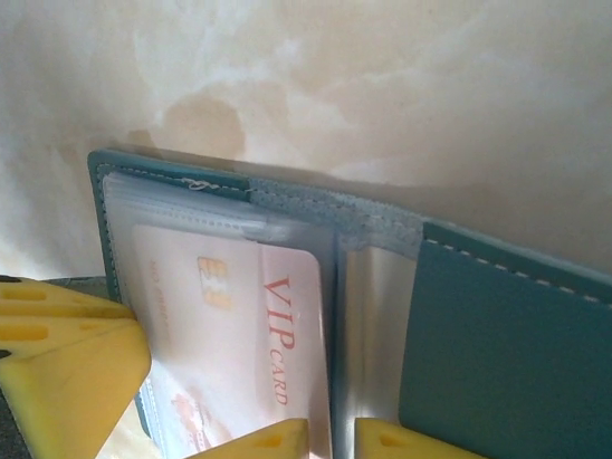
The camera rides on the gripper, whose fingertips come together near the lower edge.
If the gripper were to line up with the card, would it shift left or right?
left

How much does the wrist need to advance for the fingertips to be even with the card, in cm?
1.3 cm

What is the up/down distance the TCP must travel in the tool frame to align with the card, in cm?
2.5 cm up

